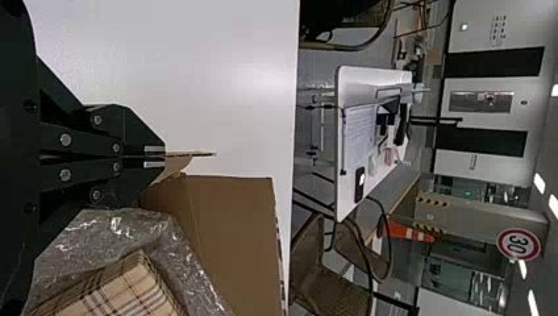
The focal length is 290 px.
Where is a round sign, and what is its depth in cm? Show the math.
Position in the image: (517, 240)
Endpoints: (519, 229), (519, 260)
Size in the image = 260 − 229 = 31 px
Physical size ≈ 42.6 cm
Distance = focal length × physical size / size in the image = 290 × 42.6 / 31 = 398.5 cm
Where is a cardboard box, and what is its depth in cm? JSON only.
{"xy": [221, 207], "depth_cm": 23.5}
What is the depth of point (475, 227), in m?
6.697
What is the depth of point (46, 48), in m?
0.234
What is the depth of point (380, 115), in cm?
130.3
